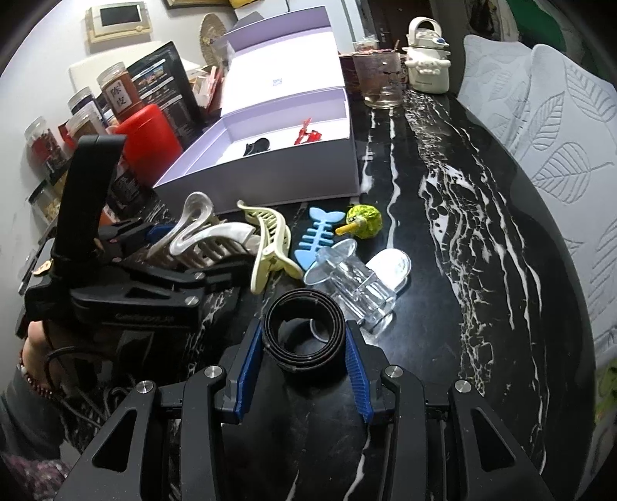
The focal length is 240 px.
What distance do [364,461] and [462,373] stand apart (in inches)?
2.77

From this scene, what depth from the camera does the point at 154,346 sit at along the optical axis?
0.162 metres

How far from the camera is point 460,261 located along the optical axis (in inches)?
5.55

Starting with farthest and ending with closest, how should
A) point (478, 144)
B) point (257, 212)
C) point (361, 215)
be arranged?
1. point (478, 144)
2. point (257, 212)
3. point (361, 215)

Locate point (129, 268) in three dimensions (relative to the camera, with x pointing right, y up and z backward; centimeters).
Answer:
(-10.4, -0.3, -11.4)

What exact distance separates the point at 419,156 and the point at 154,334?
0.324m

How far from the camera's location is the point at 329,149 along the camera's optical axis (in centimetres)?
17.5

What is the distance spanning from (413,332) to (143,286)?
0.152 m

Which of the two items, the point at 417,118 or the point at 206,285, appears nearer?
the point at 206,285

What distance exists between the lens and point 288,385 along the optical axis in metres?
0.124

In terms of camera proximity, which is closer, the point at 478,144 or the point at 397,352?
the point at 397,352

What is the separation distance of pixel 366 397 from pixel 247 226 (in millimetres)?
137

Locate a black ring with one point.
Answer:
(305,332)

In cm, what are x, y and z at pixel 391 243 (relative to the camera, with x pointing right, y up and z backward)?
(6.4, 1.4, -16.5)

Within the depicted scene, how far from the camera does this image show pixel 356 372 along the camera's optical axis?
0.275 ft

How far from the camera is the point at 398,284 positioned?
0.139 meters

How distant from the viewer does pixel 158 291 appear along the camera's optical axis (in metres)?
0.105

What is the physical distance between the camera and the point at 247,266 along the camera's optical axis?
0.559ft
